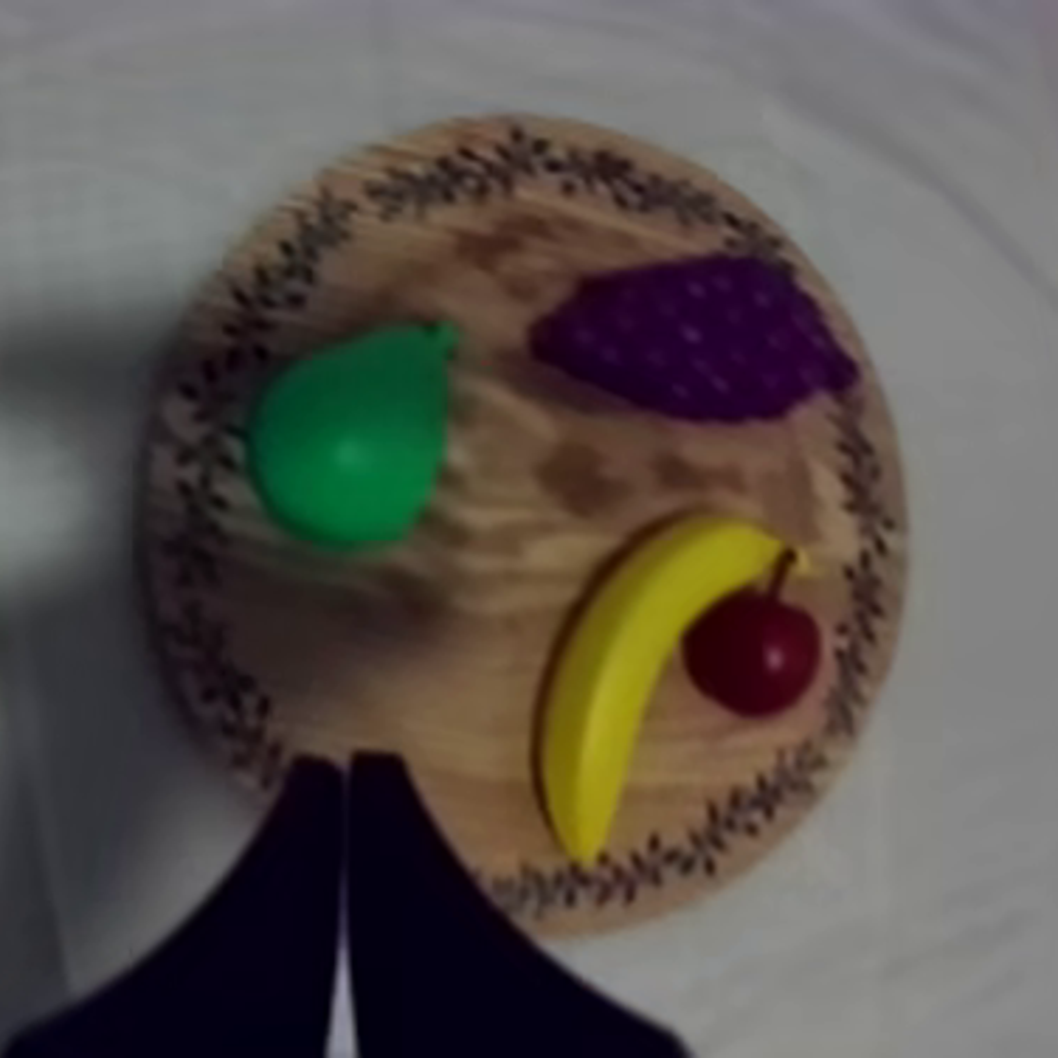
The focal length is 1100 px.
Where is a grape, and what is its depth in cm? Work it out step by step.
Position in the image: (693, 333)
Edge pixels: (695, 257), (695, 420)
Span in pixels = 420 - 257 = 163 px
Physical span ≈ 5.9 cm
Depth = focal length × physical span / span in pixels = 1100 × 5.9 / 163 = 39.8 cm
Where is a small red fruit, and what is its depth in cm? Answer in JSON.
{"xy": [752, 651], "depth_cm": 37.4}
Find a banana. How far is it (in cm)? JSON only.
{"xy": [628, 671], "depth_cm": 36.5}
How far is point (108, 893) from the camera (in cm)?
35.8
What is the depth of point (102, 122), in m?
0.369
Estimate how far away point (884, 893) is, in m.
0.429
